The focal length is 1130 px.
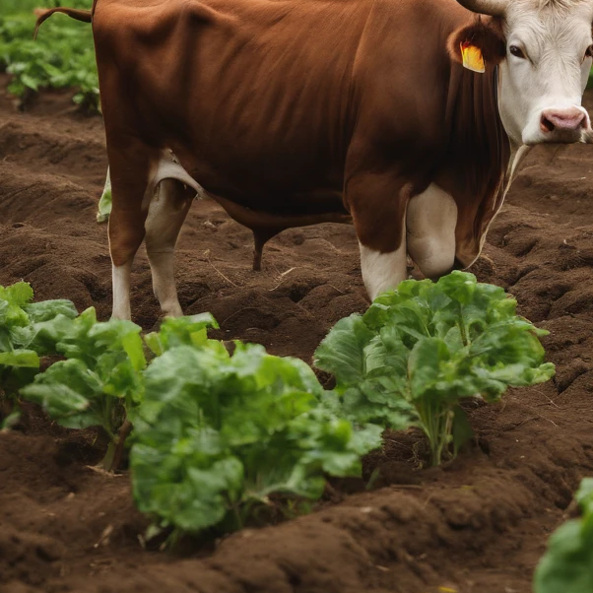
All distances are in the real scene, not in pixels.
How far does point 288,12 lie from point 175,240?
162cm

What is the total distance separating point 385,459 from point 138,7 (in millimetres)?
3136

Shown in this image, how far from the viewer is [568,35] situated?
5171 mm

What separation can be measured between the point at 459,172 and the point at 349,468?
2271 millimetres

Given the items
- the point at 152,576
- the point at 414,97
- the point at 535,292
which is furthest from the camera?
the point at 535,292

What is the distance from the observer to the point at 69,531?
4.13 meters

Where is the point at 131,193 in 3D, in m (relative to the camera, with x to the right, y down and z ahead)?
(-0.96, -0.60, 6.62)

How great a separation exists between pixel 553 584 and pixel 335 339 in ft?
6.35

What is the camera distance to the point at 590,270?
7618 millimetres

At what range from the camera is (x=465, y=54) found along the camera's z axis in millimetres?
5156

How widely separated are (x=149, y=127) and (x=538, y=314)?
8.81 feet

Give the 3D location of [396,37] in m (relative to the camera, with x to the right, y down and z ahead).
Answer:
(0.50, -1.30, 5.57)

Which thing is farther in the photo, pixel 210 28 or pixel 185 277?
pixel 185 277

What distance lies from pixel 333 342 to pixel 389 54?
5.33ft

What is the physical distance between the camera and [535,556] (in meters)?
4.09

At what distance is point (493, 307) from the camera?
4761 mm

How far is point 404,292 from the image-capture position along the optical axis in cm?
482

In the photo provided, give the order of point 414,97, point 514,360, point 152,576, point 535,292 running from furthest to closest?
point 535,292, point 414,97, point 514,360, point 152,576

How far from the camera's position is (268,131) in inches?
234

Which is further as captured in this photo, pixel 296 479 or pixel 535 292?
pixel 535 292

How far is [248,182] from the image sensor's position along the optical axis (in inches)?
241

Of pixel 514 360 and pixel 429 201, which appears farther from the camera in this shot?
pixel 429 201

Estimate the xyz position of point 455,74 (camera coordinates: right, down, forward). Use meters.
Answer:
(0.79, -1.10, 5.50)
